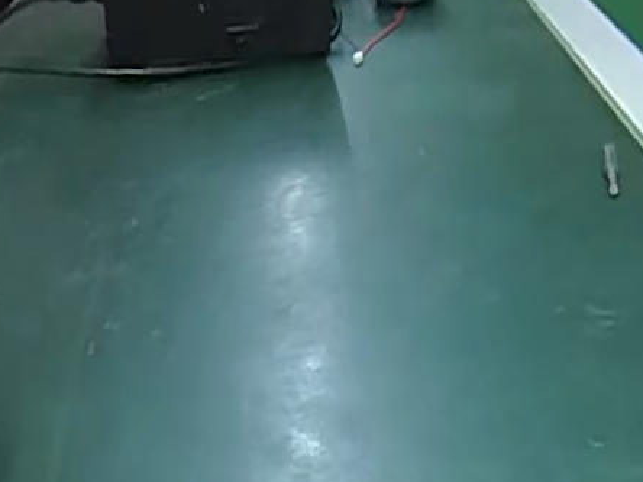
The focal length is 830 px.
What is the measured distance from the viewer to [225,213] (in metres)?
0.388

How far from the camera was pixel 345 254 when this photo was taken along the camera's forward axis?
0.363m

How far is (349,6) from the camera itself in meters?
0.565

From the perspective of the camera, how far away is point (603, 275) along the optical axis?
0.342 metres

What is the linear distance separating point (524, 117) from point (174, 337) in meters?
0.239

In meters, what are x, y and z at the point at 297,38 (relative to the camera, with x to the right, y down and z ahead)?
(-0.015, -0.125, 0.513)

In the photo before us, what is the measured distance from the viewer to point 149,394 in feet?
0.971

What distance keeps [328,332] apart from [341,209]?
9.9 centimetres

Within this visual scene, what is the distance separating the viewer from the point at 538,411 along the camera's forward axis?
285 millimetres

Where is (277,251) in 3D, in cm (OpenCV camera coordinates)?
(-1.9, 0.4, 36.4)

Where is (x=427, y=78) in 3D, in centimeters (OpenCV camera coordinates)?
(6.3, -9.6, 49.9)

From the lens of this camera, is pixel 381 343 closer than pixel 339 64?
Yes

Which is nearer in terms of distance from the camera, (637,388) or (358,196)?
(637,388)

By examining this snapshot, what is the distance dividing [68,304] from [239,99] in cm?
19.4

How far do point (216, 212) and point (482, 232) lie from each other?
12.1 cm

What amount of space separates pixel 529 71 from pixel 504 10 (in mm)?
90

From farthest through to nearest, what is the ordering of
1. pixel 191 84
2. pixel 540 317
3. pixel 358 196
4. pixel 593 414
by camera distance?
pixel 191 84
pixel 358 196
pixel 540 317
pixel 593 414

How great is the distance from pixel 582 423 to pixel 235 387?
0.115 m

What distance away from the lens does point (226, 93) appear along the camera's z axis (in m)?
0.484

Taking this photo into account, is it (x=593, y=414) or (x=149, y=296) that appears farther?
(x=149, y=296)

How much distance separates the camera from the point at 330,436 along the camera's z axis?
0.275m

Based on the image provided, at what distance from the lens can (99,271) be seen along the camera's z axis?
1.144ft

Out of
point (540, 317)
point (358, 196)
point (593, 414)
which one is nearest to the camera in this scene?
point (593, 414)
